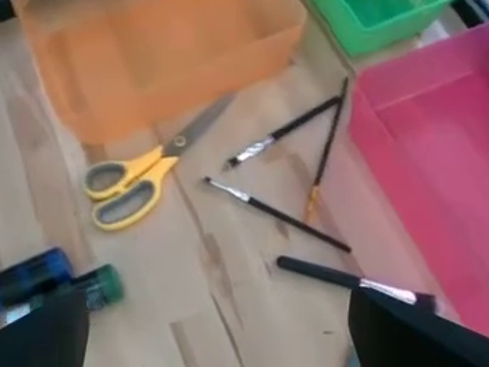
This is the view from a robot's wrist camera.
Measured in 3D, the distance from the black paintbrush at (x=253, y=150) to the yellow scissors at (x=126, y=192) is 13.0 cm.
